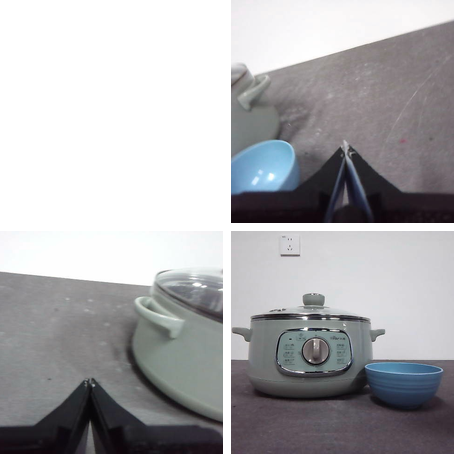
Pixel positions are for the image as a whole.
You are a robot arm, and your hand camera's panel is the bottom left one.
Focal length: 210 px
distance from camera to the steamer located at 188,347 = 24.1 centimeters
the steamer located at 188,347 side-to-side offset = 11.3 centimeters to the right
